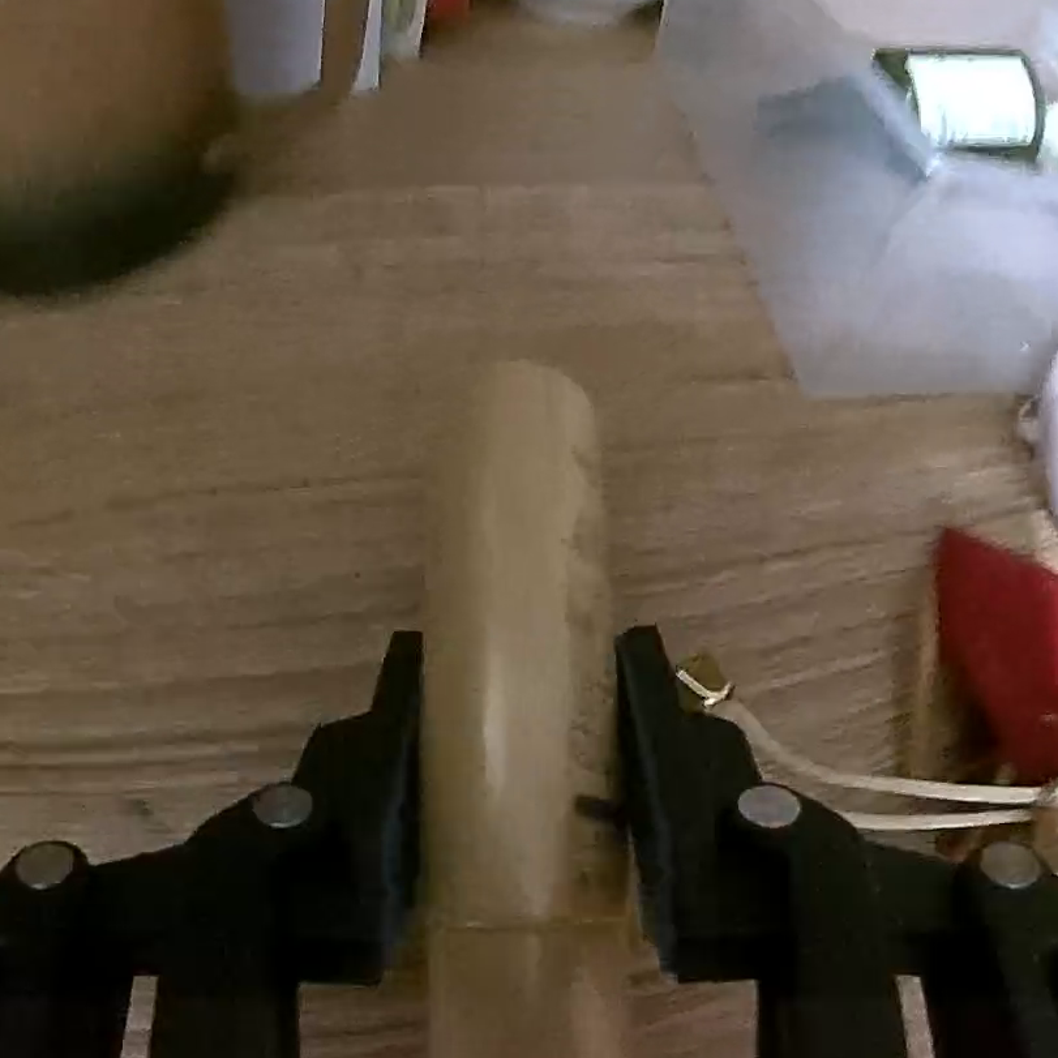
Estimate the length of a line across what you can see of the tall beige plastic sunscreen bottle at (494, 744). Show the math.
Actual span ~ 2.3 cm
Endpoints: (422, 748), (613, 739)
Apparent span = sqrt((613 - 422)**2 + (748 - 739)**2) = 191 px
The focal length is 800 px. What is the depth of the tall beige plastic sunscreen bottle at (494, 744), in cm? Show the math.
Depth = focal length * actual span / apparent span = 800 * 2.3 / 191 = 9.6 cm
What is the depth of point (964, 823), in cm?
11.8
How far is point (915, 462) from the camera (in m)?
0.178
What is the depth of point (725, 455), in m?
0.171
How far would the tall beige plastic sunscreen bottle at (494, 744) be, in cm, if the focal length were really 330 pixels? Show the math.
Depth = focal length * actual span / apparent span = 330 * 2.3 / 191 = 4.0 cm
